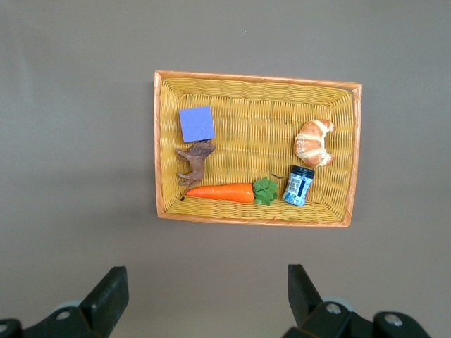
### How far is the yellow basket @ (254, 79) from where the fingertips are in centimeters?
40.7

